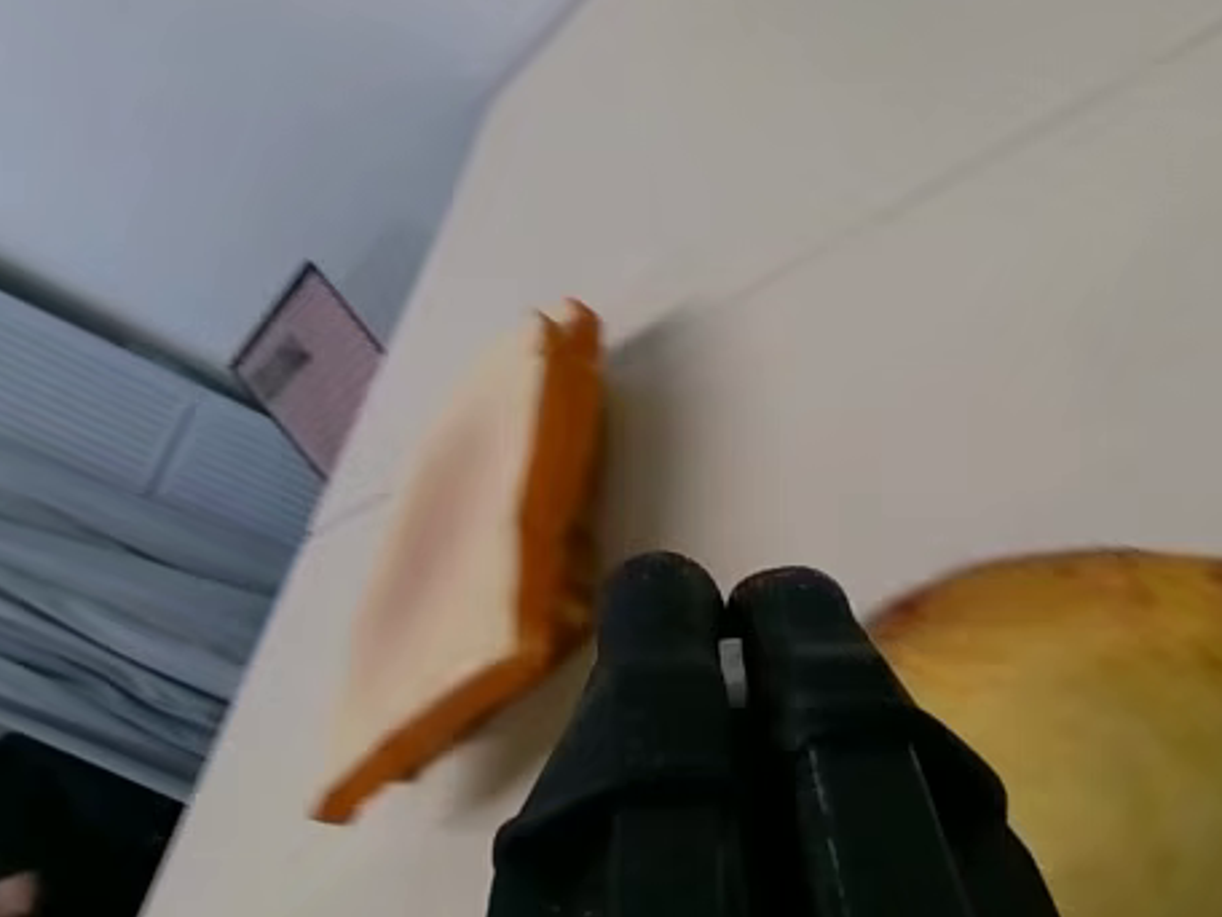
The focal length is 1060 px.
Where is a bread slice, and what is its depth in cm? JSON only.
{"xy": [478, 601], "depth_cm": 24.4}
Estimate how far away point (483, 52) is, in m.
0.785
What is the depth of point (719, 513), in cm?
25.9
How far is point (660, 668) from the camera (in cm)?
7.3
